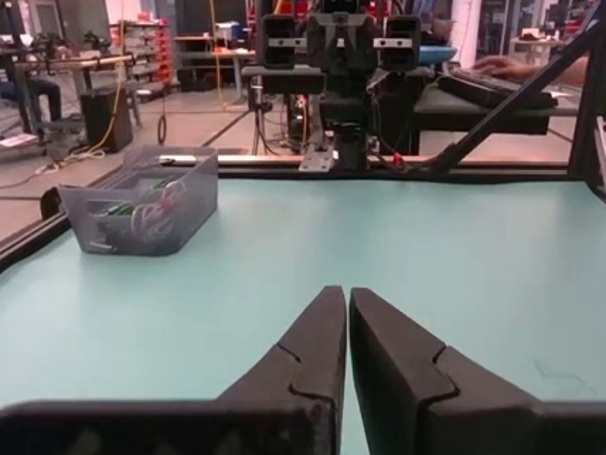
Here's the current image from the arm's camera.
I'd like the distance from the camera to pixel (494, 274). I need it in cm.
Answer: 48.2 cm
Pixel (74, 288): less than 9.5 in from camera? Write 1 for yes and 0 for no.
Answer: 0
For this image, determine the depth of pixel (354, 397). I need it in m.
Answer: 0.336 m
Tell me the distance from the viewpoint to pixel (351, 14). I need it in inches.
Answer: 21.7 in
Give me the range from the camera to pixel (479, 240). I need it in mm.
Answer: 558 mm
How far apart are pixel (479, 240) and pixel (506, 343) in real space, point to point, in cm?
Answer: 20.0 cm
